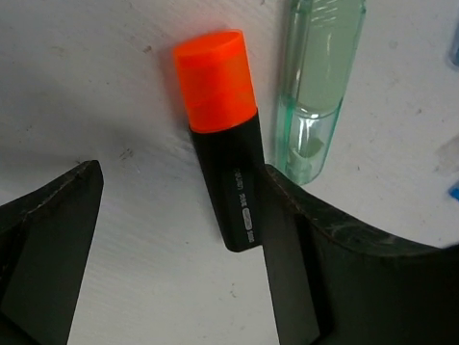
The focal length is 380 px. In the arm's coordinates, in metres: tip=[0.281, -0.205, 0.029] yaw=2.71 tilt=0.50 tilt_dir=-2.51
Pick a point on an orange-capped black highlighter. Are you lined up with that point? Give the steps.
Orange-capped black highlighter: pixel (220, 136)
Going straight down, the gripper lands at: (169, 151)
Error right in the picture ≈ 0.017 m
Error up in the picture ≈ 0.014 m
Picture right, in the arm's axes = (cos(yaw), sin(yaw)) = (cos(2.71), sin(2.71)) = (-0.908, 0.418)
Picture up, in the arm's axes = (-sin(yaw), cos(yaw)) = (-0.418, -0.908)
Move = error right × picture right + error up × picture up = 0.017 × (-0.908, 0.418) + 0.014 × (-0.418, -0.908) = (-0.021, -0.006) m
Target = tip + move = (0.281, -0.205) + (-0.021, -0.006) = (0.260, -0.211) m
Length of the move = √((-0.021)² + (-0.006)²) = 0.022 m
Lined up (within 0.02 m)? 0.022 ≥ 0.02, so no
